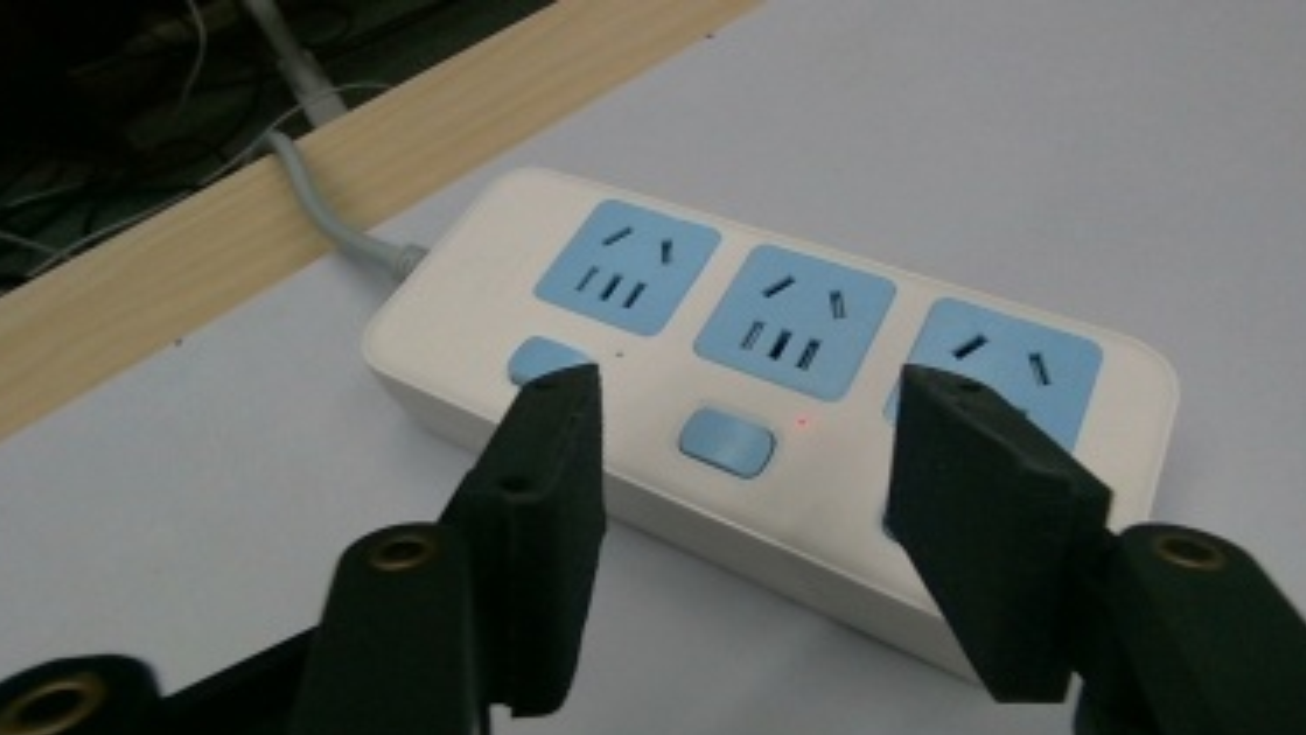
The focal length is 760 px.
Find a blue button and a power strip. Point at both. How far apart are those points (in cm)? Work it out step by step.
Blue button: at (726, 442), depth ~ 14.9 cm
Power strip: at (751, 330), depth ~ 16.2 cm
Gap across the image ~ 2.4 cm
Depth gap = 16.2 - 14.9 = 1.3 cm
Straight-line distance = sqrt(gap across the image**2 + depth gap**2) = sqrt(2.4**2 + 1.3**2) = 2.7 cm
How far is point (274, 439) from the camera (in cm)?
20.0
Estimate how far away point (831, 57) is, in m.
0.256
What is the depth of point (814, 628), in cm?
15.8
